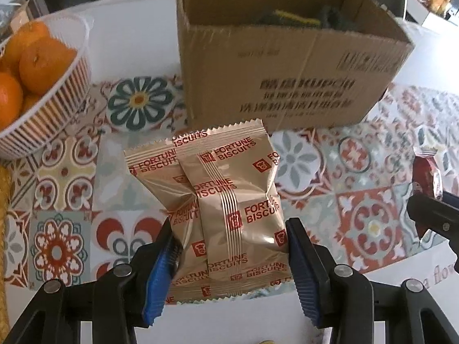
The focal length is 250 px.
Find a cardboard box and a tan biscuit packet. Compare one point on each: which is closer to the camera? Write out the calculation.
Cardboard box: at (288, 77), depth: about 21.1 cm
Tan biscuit packet: at (229, 163), depth: about 10.7 cm
Depths: 10.7 < 21.1
Closer to the camera: tan biscuit packet
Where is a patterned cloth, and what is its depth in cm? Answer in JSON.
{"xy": [80, 217], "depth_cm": 23.9}
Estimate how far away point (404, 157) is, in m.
0.308
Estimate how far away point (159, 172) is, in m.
0.099
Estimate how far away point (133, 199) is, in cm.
25.4
